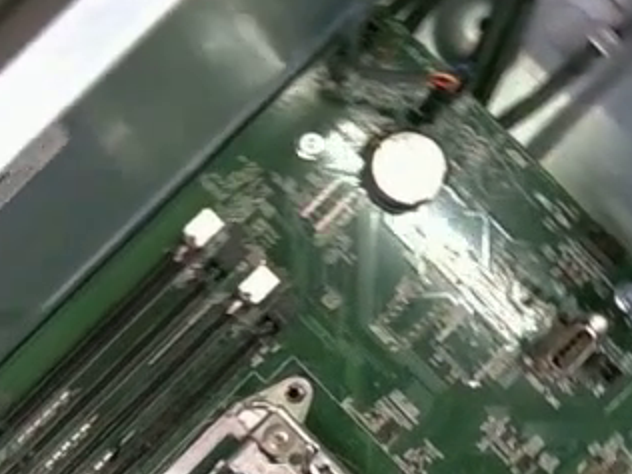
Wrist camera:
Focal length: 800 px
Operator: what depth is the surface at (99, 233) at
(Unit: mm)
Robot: 193 millimeters
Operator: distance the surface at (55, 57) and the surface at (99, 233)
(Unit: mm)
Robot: 125 millimeters
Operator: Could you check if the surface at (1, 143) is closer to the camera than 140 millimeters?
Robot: yes
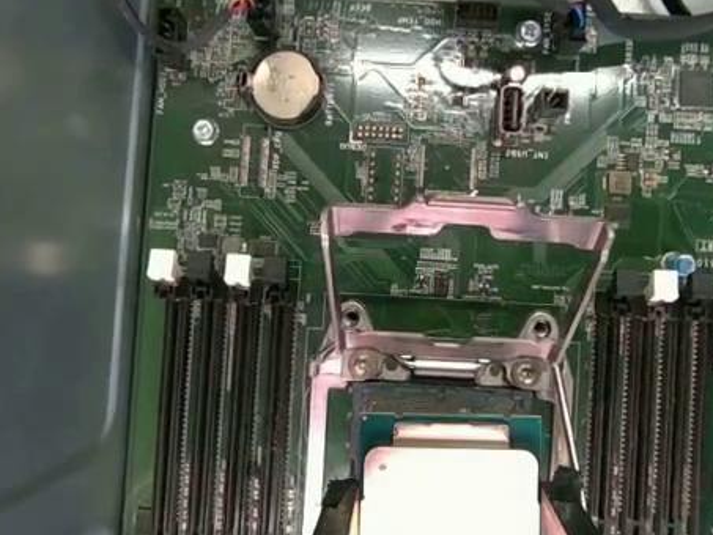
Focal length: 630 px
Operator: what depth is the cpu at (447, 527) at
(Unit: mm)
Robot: 148 millimeters
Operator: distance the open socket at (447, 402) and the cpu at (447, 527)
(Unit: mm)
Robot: 30 millimeters
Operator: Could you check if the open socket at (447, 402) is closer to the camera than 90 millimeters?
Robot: no
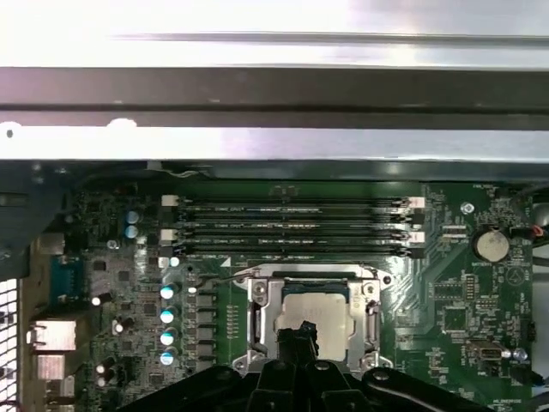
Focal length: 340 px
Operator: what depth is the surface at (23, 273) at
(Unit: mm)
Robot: 185 millimeters
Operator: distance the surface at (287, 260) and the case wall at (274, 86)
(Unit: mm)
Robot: 162 millimeters
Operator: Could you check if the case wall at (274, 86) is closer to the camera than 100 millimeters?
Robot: yes
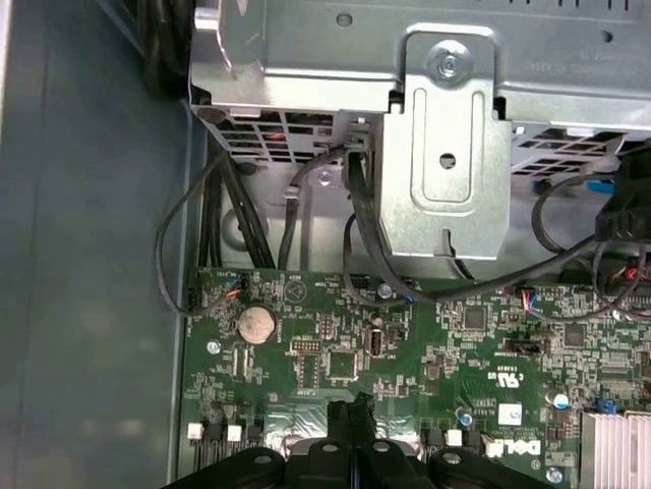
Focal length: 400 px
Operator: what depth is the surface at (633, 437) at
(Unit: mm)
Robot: 220 millimeters
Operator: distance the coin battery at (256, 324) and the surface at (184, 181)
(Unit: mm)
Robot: 87 millimeters
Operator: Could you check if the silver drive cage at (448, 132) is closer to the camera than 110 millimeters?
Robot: no
